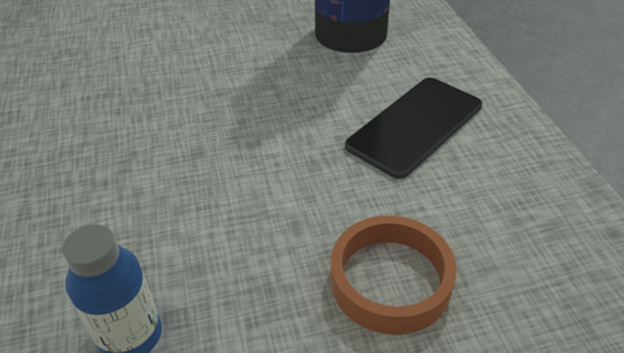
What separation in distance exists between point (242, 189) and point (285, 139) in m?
0.08

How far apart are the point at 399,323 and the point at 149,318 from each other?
0.562ft

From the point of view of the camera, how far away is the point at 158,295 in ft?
1.45

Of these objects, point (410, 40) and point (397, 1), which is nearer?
point (410, 40)

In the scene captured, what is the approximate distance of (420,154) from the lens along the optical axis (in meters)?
0.54

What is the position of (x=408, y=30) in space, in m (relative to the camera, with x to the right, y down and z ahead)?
(0.118, -0.179, 0.706)

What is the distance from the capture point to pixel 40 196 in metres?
0.52

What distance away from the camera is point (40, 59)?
67.5 centimetres

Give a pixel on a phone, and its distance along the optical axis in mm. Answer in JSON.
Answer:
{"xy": [413, 127], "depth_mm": 563}

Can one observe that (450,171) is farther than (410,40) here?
No

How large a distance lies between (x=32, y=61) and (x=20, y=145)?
0.15 m

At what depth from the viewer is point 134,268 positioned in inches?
14.39

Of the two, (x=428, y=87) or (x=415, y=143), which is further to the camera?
(x=428, y=87)

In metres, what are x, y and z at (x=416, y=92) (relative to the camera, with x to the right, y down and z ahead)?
(0.109, -0.088, 0.603)

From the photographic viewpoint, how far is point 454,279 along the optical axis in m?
0.42

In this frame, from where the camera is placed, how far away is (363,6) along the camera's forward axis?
63.3cm

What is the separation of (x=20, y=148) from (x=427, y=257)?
0.40 m

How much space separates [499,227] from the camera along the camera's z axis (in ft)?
1.58
